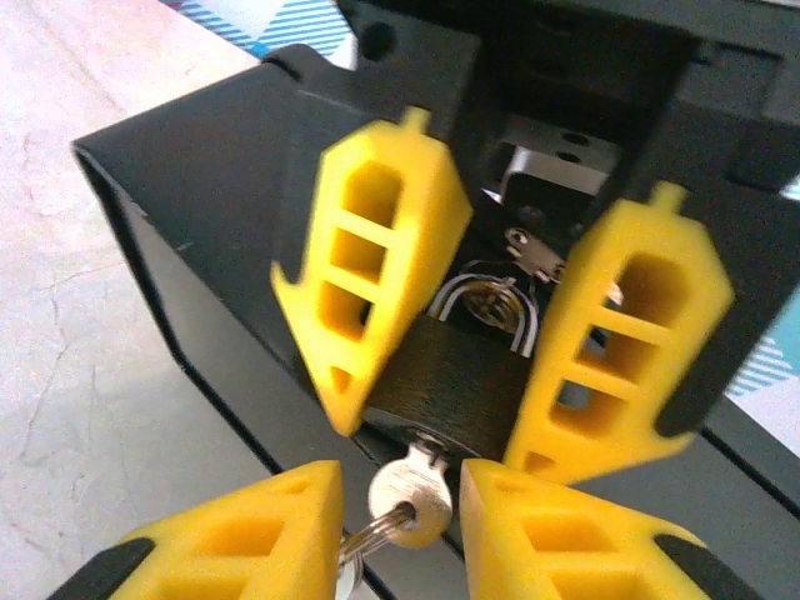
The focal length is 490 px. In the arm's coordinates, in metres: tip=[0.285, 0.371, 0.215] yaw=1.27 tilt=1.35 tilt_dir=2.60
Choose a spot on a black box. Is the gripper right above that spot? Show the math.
Black box: at (200, 250)
Spot straight below the gripper: (402, 486)
Offset right in the picture ≈ -0.043 m
Offset up in the picture ≈ 0.058 m
Picture right, in the arm's axes = (cos(yaw), sin(yaw)) = (cos(1.27), sin(1.27)) = (0.296, 0.955)
Picture up, in the arm's axes = (-sin(yaw), cos(yaw)) = (-0.955, 0.296)
Move = offset right × picture right + offset up × picture up = -0.043 × (0.296, 0.955) + 0.058 × (-0.955, 0.296) = (-0.068, -0.024) m
Goal = tip + move = (0.285, 0.371) + (-0.068, -0.024) = (0.217, 0.347) m
Distance to move = √((-0.068)² + (-0.024)²) = 0.072 m
Lined up (within 0.02 m)? 0.072 ≥ 0.02, so no
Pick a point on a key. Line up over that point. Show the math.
Key: at (416, 494)
Spot straight below the gripper: (402, 486)
Offset right in the picture ≈ 0.004 m
Offset up in the picture ≈ -0.001 m
Picture right, in the arm's axes = (cos(yaw), sin(yaw)) = (cos(1.27), sin(1.27)) = (0.296, 0.955)
Picture up, in the arm's axes = (-sin(yaw), cos(yaw)) = (-0.955, 0.296)
Move = offset right × picture right + offset up × picture up = 0.004 × (0.296, 0.955) + (-0.001) × (-0.955, 0.296) = (0.002, 0.004) m
Goal = tip + move = (0.285, 0.371) + (0.002, 0.004) = (0.287, 0.375) m
Distance to move = √(0.002² + 0.004²) = 0.004 m
Lined up before the move (within 0.02 m)? 0.004 < 0.02, so yes
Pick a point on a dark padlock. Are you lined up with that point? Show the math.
Dark padlock: at (456, 375)
Spot straight below the gripper: (402, 486)
Offset right in the picture ≈ -0.002 m
Offset up in the picture ≈ 0.016 m
Picture right, in the arm's axes = (cos(yaw), sin(yaw)) = (cos(1.27), sin(1.27)) = (0.296, 0.955)
Picture up, in the arm's axes = (-sin(yaw), cos(yaw)) = (-0.955, 0.296)
Move = offset right × picture right + offset up × picture up = -0.002 × (0.296, 0.955) + 0.016 × (-0.955, 0.296) = (-0.016, 0.003) m
Goal = tip + move = (0.285, 0.371) + (-0.016, 0.003) = (0.269, 0.374) m
Distance to move = √((-0.016)² + 0.003²) = 0.016 m
Lined up (within 0.02 m)? 0.016 < 0.02, so yes
